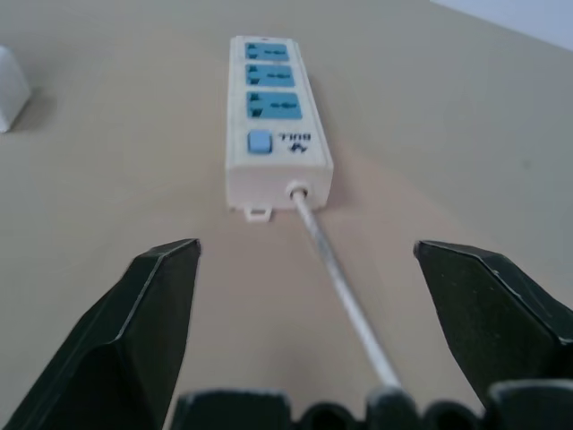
Determine whether the blue switch is narrower than 3 centimetres.
Options: Yes | No
Yes
what is distance of the blue switch to the camera
Options: 35 centimetres | 20 centimetres
20 centimetres
